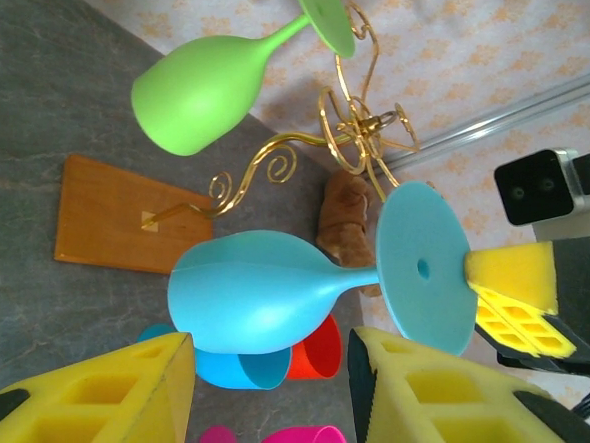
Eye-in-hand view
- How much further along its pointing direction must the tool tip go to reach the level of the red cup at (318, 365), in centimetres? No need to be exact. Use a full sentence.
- Along where the gripper points, the separation between its tips and the red cup at (318, 365) is 26 centimetres.
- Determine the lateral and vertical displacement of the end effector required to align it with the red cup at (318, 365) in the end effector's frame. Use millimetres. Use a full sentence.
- The in-plane displacement from the gripper axis to the red cup at (318, 365) amounts to 53 millimetres to the right and 294 millimetres down.
